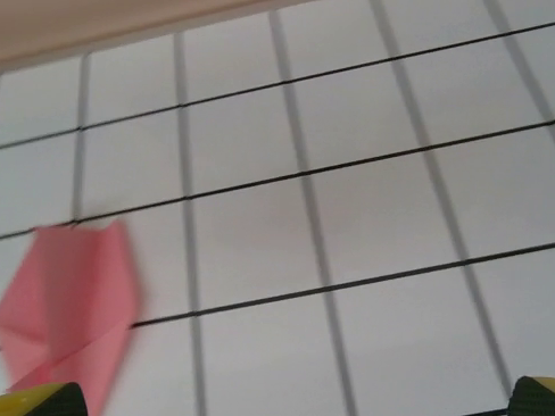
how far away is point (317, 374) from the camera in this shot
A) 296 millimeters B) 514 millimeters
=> A) 296 millimeters
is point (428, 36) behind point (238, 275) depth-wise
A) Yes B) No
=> A) Yes
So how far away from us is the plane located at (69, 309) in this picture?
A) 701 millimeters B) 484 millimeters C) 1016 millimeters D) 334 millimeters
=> D) 334 millimeters
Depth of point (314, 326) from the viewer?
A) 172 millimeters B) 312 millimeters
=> B) 312 millimeters
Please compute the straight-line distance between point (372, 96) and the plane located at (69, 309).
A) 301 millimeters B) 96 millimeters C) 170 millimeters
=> A) 301 millimeters
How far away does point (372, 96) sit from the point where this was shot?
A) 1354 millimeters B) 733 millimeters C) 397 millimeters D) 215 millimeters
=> C) 397 millimeters
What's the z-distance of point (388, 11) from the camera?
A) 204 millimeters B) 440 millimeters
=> B) 440 millimeters
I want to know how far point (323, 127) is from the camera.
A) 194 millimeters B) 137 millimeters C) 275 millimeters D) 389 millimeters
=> D) 389 millimeters
